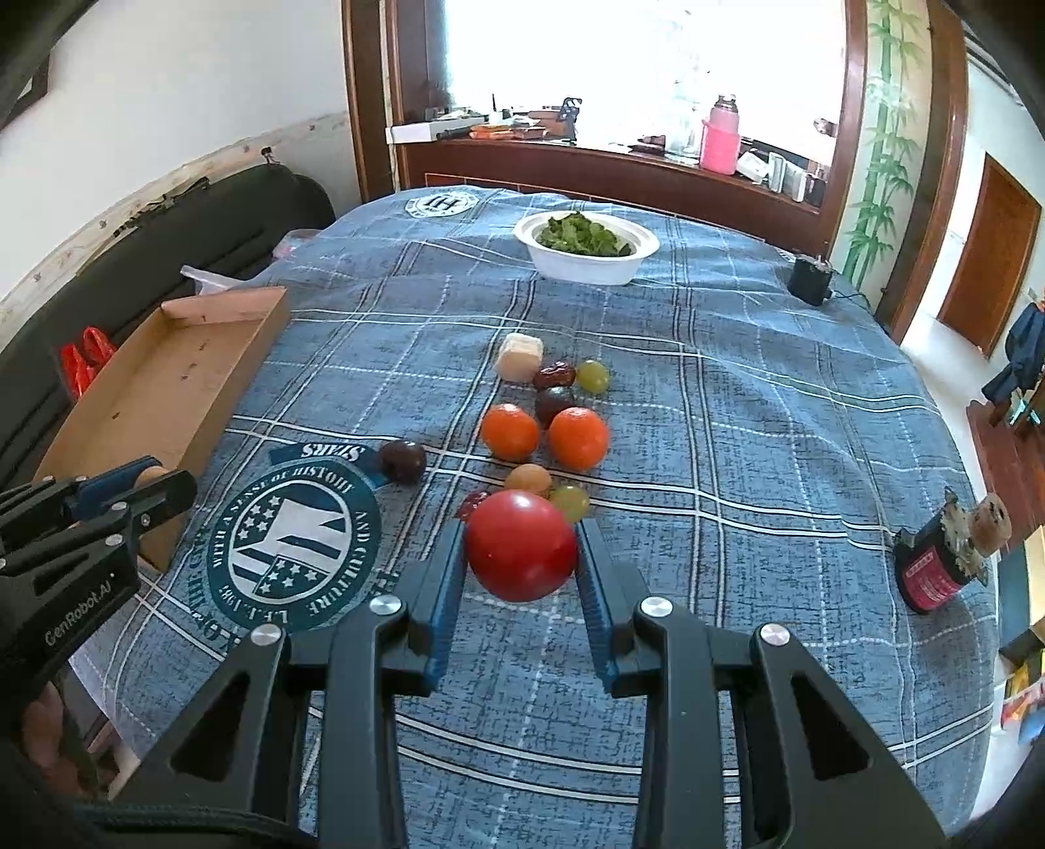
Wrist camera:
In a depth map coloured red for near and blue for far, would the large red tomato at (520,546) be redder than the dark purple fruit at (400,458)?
Yes.
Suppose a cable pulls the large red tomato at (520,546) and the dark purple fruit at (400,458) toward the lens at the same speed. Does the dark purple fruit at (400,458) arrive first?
No.
